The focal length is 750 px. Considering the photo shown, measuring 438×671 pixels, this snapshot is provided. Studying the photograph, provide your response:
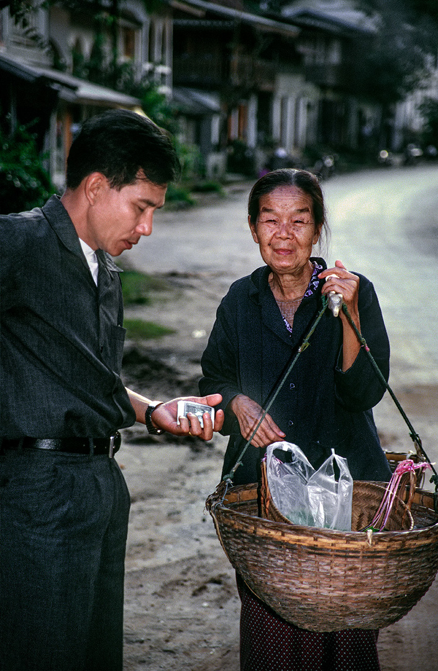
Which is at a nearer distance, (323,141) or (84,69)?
(84,69)

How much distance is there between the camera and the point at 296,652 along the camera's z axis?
2.31m

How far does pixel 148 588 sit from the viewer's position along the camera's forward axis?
3.52m

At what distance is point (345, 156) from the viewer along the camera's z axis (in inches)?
1635

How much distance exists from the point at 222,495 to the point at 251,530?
266 millimetres

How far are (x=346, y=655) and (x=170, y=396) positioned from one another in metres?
4.00

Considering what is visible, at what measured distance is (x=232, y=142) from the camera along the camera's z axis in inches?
1259

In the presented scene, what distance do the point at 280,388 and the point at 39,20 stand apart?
1797 cm

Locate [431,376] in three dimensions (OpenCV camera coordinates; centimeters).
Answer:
(198, 39, 696)

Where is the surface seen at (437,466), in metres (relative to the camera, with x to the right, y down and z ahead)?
(1.45, 0.87, 4.94)

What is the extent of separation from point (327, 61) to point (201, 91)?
13.7 metres

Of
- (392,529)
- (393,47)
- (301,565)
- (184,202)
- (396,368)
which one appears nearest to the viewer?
(301,565)

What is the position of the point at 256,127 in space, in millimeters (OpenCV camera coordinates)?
(1895, -10393, 37281)

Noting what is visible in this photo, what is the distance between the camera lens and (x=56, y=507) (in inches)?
75.0

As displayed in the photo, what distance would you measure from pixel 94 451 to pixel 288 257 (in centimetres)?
86

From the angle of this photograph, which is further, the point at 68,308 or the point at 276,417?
the point at 276,417

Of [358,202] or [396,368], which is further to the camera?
[358,202]

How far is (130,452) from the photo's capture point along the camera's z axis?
5184 millimetres

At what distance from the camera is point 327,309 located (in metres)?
2.29

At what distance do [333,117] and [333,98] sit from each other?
1291mm

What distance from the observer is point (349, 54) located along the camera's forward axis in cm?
4581

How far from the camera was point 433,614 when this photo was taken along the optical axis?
3373 millimetres

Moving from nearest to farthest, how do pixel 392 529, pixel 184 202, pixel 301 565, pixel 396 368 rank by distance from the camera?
pixel 301 565 → pixel 392 529 → pixel 396 368 → pixel 184 202
